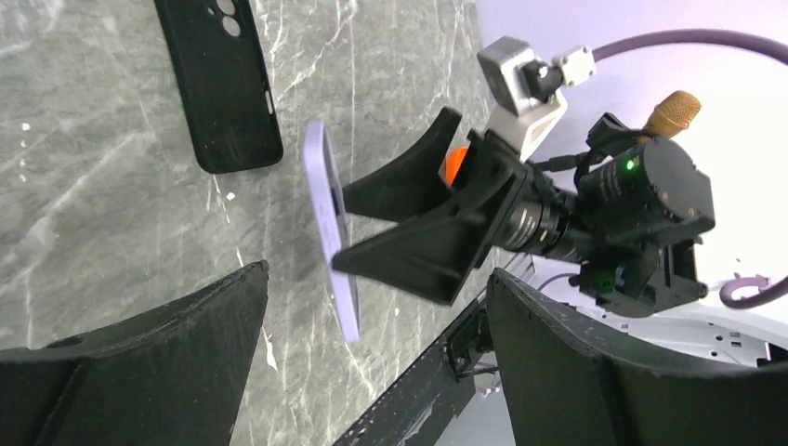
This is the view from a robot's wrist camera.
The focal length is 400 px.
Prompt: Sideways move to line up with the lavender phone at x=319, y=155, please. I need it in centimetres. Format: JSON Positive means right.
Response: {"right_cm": -3.7}

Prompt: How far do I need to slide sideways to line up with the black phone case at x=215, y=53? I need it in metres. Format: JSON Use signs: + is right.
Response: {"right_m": -0.137}

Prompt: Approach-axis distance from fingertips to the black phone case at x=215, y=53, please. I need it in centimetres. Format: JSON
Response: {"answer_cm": 22.2}

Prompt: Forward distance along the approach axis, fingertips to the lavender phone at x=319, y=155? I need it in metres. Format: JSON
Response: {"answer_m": 0.093}

